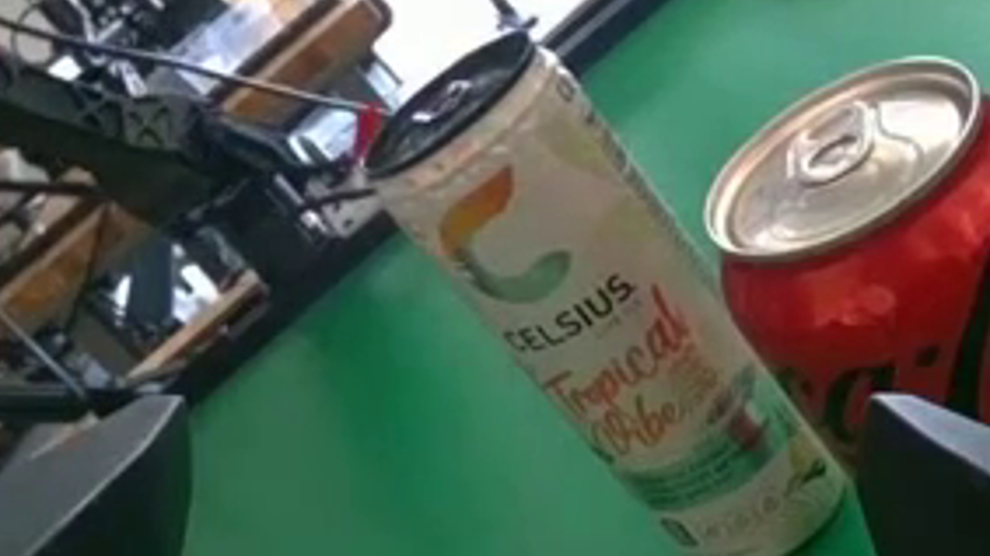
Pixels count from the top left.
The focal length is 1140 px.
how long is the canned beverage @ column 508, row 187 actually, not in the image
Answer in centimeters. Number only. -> 16.6
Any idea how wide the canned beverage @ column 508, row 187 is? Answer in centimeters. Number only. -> 5.4
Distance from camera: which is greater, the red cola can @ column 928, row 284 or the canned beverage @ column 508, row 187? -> canned beverage
